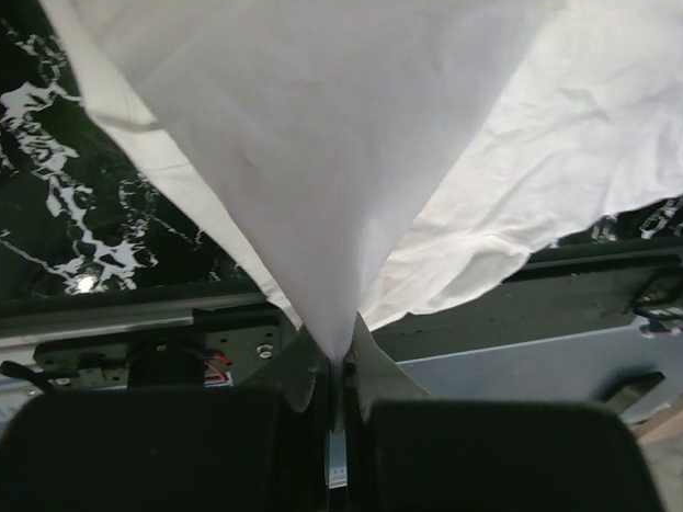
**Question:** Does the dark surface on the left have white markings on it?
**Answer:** Yes, the dark surface on the left has white markings on it.

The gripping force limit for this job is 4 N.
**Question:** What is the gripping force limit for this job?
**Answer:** The gripping force limit is 4 N.

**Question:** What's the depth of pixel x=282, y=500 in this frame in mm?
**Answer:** 47 mm

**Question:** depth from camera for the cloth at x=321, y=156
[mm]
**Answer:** 227 mm

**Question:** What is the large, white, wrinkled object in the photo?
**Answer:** It is a piece of cloth.

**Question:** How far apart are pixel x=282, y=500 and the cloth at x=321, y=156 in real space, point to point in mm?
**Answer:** 197 mm

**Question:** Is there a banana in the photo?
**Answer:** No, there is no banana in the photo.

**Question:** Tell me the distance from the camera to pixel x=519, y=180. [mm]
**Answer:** 321 mm

